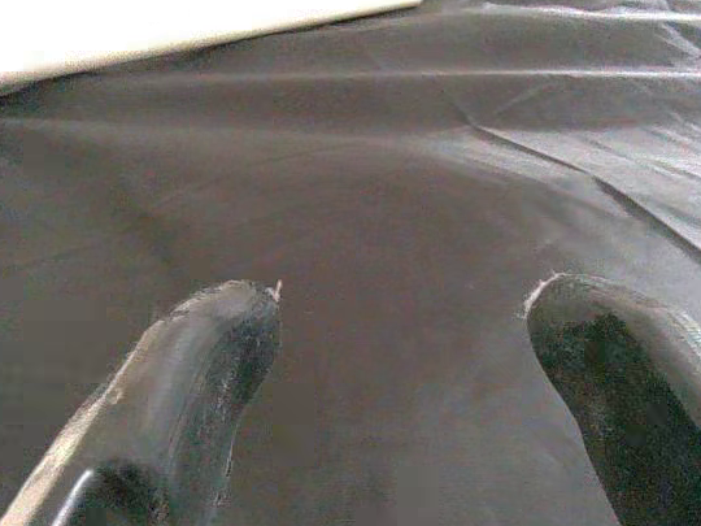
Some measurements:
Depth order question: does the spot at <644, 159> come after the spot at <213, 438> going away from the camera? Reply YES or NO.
YES

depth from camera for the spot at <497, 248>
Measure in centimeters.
Approximately 25.4 cm

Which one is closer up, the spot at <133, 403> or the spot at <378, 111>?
The spot at <133, 403>

